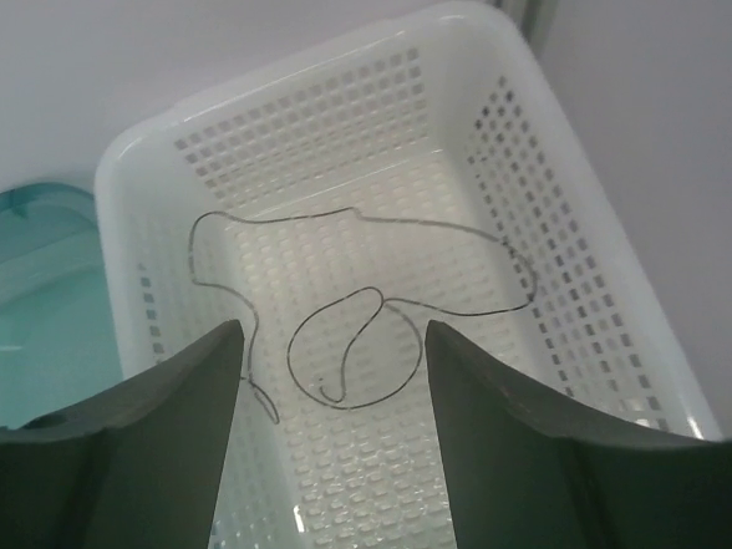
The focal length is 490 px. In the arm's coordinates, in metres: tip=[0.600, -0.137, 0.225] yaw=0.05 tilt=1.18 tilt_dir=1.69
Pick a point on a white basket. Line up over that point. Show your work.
White basket: at (310, 96)
Going straight down, the gripper lands at: (386, 387)
Offset right in the image ≈ -0.034 m
Offset up in the image ≈ 0.175 m
Image right, in the arm's axes = (cos(yaw), sin(yaw)) = (cos(0.05), sin(0.05)) = (0.999, 0.050)
Image up, in the arm's axes = (-sin(yaw), cos(yaw)) = (-0.050, 0.999)
Move = offset right · image right + offset up · image up = -0.034 · (0.999, 0.050) + 0.175 · (-0.050, 0.999) = (-0.043, 0.173) m
Target = tip + move = (0.600, -0.137) + (-0.043, 0.173) = (0.557, 0.036) m
Distance to move = √((-0.043)² + 0.173²) = 0.178 m
Lined up before the move (within 0.02 m)? 0.178 ≥ 0.02, so no
